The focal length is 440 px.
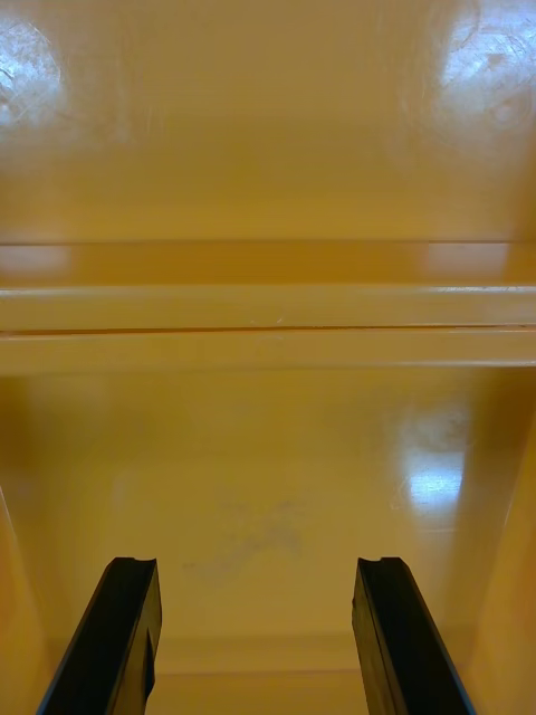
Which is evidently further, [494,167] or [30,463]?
[30,463]

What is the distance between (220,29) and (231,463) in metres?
0.202

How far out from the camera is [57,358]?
151mm

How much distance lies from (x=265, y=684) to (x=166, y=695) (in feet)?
0.231

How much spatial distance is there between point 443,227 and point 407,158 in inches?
1.41

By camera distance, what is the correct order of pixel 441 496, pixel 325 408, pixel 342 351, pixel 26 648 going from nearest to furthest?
pixel 342 351 < pixel 325 408 < pixel 441 496 < pixel 26 648

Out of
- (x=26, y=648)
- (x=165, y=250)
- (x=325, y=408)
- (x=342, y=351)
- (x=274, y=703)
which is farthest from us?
(x=274, y=703)

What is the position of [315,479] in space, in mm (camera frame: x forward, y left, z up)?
(254, -33, -71)

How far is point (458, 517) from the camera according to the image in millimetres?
269

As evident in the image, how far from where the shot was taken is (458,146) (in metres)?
0.188

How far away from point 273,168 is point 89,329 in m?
0.104

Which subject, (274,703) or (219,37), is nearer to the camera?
(219,37)

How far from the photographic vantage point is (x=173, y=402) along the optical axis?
0.760 feet

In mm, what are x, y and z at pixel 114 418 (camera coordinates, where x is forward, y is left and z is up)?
(234, 76, -33)

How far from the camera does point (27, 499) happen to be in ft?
0.830

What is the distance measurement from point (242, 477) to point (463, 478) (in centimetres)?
13.0

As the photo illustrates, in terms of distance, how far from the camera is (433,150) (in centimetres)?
18.8

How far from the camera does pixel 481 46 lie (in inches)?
6.86

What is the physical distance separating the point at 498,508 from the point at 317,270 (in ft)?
0.678

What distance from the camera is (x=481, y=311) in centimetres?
15.1

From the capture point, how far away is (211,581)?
0.282 m

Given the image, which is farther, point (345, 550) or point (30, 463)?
point (345, 550)

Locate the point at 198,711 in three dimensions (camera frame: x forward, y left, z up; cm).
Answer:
(30.2, 4.2, -24.5)
